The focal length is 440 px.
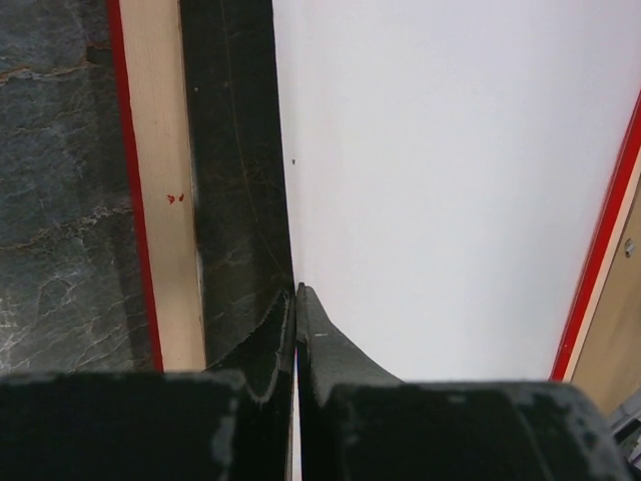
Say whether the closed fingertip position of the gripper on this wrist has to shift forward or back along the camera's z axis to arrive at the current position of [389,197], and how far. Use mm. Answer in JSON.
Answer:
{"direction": "forward", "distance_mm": 57}

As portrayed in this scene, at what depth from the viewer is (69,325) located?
15.0 cm

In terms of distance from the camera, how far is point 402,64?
18.2cm

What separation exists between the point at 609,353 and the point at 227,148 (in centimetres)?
45.2

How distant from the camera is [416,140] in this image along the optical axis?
0.202 metres

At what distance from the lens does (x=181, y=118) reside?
13.2 centimetres

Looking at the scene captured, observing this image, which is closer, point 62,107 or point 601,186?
point 62,107

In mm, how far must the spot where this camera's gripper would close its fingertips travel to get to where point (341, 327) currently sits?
77

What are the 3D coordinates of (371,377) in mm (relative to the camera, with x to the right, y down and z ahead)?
(9, 24, 77)

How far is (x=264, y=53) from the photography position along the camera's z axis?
154 millimetres

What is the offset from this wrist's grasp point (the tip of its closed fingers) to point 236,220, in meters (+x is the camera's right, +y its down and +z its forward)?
(-0.025, -0.027, 0.023)

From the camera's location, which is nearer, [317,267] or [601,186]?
[317,267]

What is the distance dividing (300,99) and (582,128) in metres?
0.204

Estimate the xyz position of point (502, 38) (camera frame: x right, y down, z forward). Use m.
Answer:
(0.086, -0.096, 0.209)

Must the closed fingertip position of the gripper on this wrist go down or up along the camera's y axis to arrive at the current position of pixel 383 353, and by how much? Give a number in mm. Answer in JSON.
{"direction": "down", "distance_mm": 46}

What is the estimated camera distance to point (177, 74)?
0.420 feet

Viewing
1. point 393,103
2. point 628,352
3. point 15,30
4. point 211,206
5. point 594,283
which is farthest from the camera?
point 628,352

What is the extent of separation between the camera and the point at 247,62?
15.2 cm

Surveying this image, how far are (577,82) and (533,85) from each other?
0.131 ft

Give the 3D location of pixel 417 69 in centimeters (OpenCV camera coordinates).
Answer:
(4.1, -7.3, 18.7)

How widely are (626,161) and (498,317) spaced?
0.457ft

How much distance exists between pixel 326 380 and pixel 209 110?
111 millimetres

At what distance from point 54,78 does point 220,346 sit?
0.120m

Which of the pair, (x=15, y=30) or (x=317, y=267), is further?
(x=317, y=267)

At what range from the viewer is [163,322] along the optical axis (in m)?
0.156

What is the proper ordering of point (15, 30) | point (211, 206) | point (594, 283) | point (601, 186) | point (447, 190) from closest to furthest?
point (15, 30) → point (211, 206) → point (447, 190) → point (601, 186) → point (594, 283)

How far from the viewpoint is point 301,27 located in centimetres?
15.0
